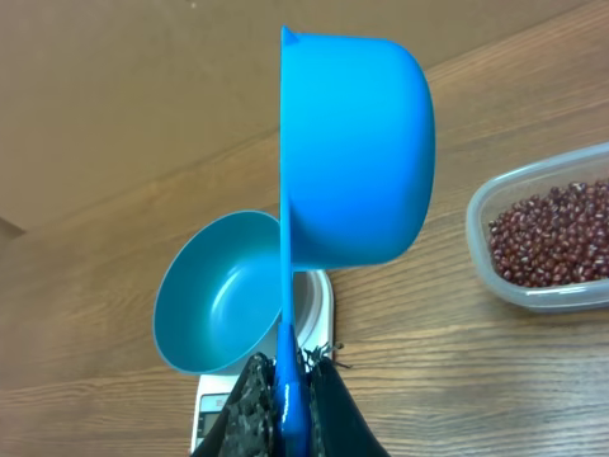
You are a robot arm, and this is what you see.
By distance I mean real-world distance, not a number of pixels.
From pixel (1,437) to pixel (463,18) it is 34 in.
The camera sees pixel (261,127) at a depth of 27 in.
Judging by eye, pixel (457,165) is 18 in from the camera.
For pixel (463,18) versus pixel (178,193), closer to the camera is pixel (463,18).
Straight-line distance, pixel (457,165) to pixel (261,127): 13 in.
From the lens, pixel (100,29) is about 22 in away.
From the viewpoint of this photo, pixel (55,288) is 30 in away.
